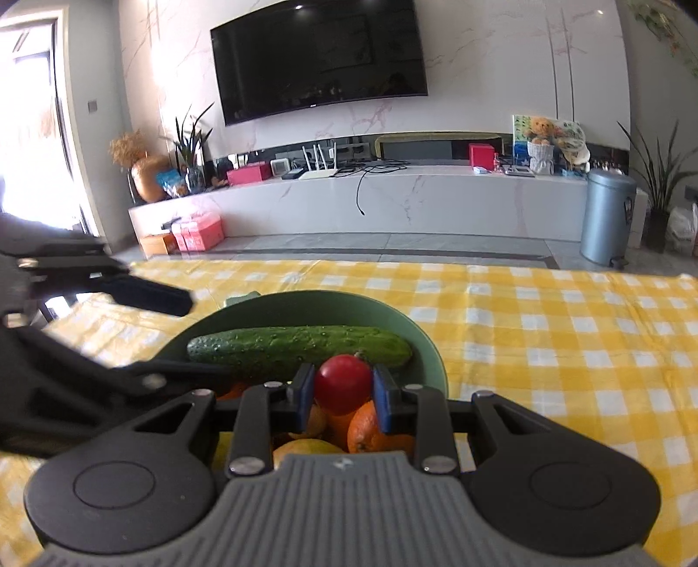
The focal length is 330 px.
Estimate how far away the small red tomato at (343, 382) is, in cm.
13.5
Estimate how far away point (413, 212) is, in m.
1.56
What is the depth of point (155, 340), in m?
0.37
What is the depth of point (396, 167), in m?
1.62
